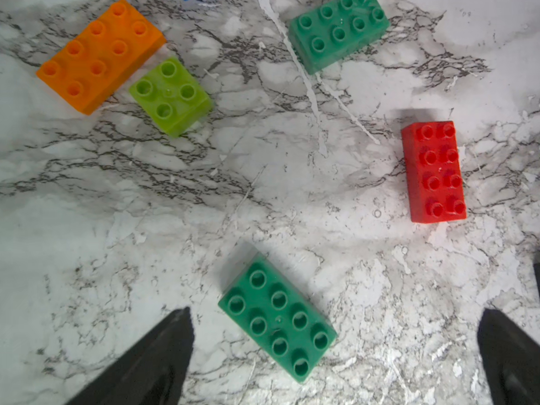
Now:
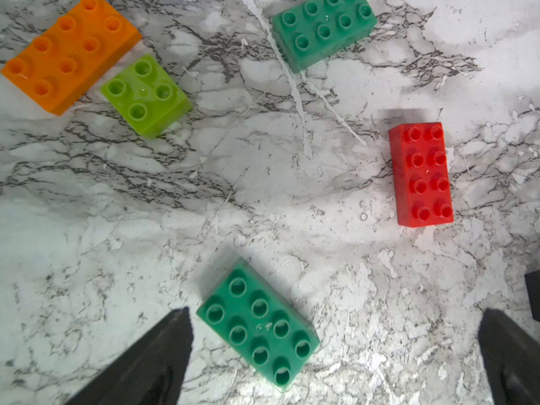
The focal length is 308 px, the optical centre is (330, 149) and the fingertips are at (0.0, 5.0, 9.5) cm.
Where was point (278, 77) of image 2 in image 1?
[294, 78]
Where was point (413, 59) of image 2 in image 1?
[424, 60]
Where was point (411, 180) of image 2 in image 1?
[424, 177]
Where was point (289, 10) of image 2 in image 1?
[305, 14]
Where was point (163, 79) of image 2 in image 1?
[187, 80]
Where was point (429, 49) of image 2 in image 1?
[439, 50]
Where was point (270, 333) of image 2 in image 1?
[289, 325]
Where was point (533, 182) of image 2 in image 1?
out of view
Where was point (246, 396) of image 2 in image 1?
[264, 388]
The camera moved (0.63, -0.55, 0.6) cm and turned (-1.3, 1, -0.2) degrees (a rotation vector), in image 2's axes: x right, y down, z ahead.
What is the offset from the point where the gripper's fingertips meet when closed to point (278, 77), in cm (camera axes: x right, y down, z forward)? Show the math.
Same point in image 1: (294, 78)
Lens distortion: small
Without the rotation = (294, 78) rotated by (1.3, -1, 0.2) degrees = (289, 70)
Disparity in x = 289 - 278 = 11 px
Pixels from centre = 289 - 330 = -41 px
Depth = (focal length * move right - pixels from centre * move ahead) / disparity = (308 * 0.63 - (-41) * 0.6) / 11 = (194.04 - (-24.6)) / 11 = 218.64 / 11 = 19.9 cm
Right of the camera ~ -3.4 cm
Down from the camera ~ -4.4 cm
Offset = (right, down, depth) - fingertips = (-3.4, -4.4, 19.9) - (0.0, 5.0, 9.5) = (-3.4, -9.4, 10.4) cm
Would closing now pinch that exact spot? no
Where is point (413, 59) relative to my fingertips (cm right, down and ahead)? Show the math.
Same point in image 1: (424, 60)
Lens distortion: small
Without the rotation = (424, 60) rotated by (1.3, -1, 0.2) degrees = (419, 53)
Disparity in x = 419 - 413 = 6 px, too small to triangulate
Depth ~ 22.7 cm
Right of the camera ~ 6.1 cm
Down from the camera ~ -6.3 cm
Offset = (right, down, depth) - fingertips = (6.1, -6.3, 22.7) - (0.0, 5.0, 9.5) = (6.1, -11.3, 13.2) cm
Would closing now pinch that exact spot? no
